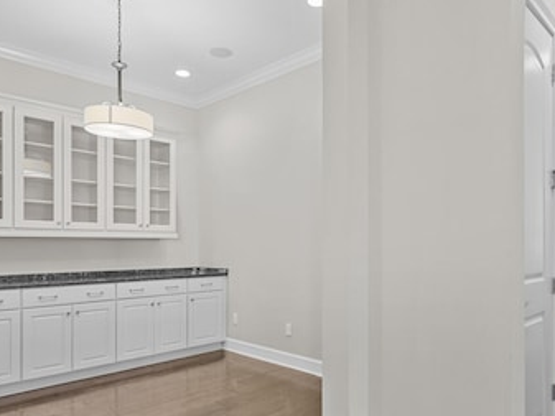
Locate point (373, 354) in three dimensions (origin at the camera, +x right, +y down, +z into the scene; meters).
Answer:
(0.50, 0.76, 2.20)

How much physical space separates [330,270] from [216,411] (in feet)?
5.29

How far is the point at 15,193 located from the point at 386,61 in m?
3.48

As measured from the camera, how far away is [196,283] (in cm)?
489

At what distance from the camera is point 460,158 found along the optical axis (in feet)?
6.36

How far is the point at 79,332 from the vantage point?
4.03m

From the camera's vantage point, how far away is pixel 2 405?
11.4ft

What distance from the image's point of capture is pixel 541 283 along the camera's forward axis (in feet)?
7.26

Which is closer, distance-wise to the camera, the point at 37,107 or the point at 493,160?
the point at 493,160

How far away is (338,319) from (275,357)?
2.46 m

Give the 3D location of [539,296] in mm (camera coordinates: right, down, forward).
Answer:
(1364, 466, 2189)

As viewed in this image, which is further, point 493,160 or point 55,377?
point 55,377

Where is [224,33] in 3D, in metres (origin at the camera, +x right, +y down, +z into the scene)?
(-0.44, -1.50, 4.03)

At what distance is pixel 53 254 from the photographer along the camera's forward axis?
4.55m

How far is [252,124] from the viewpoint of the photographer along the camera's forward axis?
4963 millimetres

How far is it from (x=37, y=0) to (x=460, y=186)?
3.40 metres

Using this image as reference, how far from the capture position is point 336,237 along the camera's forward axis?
225 centimetres

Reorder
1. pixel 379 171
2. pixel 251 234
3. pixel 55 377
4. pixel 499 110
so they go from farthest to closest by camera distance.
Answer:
pixel 251 234 > pixel 55 377 > pixel 379 171 > pixel 499 110

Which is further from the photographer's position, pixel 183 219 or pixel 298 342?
pixel 183 219

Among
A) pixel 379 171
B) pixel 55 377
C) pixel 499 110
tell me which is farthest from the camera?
pixel 55 377

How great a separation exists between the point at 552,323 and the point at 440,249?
1035mm

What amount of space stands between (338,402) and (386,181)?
1.15m

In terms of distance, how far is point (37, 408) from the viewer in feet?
11.1
